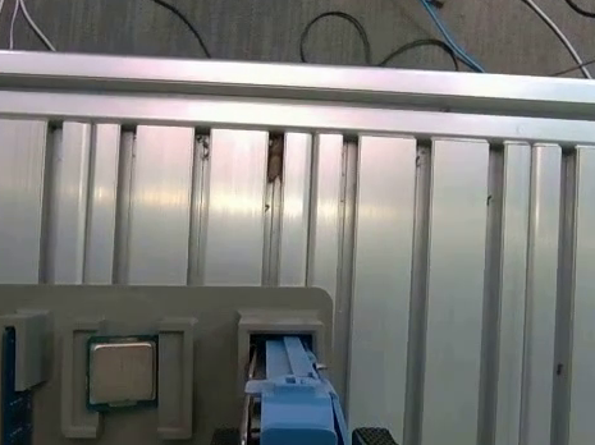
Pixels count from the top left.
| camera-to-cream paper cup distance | Not in this picture |
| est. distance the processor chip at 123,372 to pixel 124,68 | 16.0cm |
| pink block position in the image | No pink block visible |
